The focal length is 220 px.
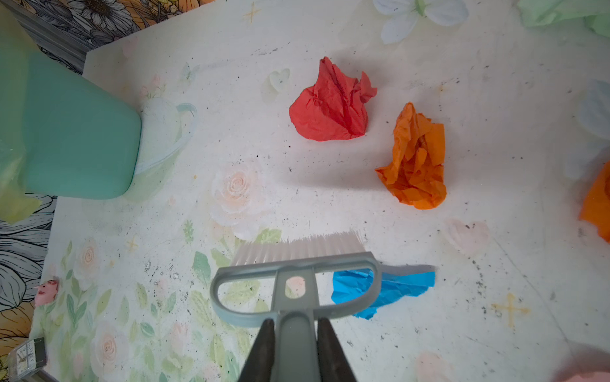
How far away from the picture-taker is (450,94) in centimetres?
24.7

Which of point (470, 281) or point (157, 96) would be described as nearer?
point (470, 281)

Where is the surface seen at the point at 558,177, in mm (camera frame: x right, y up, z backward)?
(221, 10, -204)

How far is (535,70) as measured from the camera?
225 millimetres

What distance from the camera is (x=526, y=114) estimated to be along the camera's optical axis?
22.0 centimetres

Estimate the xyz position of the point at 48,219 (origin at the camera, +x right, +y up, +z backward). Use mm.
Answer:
(-640, -66, -519)

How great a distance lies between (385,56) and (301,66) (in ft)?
0.363

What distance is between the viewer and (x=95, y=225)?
43.7 centimetres

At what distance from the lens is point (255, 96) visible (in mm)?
343

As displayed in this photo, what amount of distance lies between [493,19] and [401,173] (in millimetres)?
179

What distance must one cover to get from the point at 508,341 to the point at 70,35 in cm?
96.3

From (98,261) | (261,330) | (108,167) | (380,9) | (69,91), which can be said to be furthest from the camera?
(98,261)

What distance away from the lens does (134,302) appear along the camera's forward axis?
361mm

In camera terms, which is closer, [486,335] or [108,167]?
[486,335]

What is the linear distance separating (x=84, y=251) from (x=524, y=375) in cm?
69.6

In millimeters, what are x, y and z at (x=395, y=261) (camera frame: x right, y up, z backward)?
(96, -71, -234)

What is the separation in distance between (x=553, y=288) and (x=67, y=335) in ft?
2.473

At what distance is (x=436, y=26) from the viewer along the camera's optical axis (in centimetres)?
26.5

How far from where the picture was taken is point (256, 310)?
0.916ft

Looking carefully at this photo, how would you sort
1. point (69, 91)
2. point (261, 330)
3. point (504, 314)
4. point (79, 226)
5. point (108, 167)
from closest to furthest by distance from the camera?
point (261, 330), point (504, 314), point (69, 91), point (108, 167), point (79, 226)

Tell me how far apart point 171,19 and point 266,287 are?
52.1cm

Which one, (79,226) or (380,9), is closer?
(380,9)

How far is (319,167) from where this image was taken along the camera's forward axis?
28.4 cm
